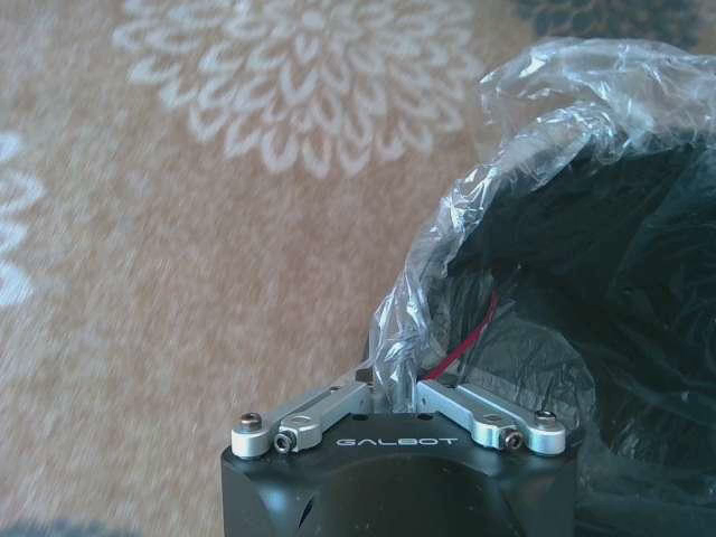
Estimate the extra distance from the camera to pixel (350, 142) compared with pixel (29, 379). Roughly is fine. I'd say 13 cm.
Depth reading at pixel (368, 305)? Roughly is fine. Somewhere near 45 cm.
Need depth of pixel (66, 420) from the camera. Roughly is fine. Depth: 37 cm.
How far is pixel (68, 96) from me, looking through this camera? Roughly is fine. Its depth is about 45 cm.
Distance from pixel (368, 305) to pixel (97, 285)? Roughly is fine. 26 cm
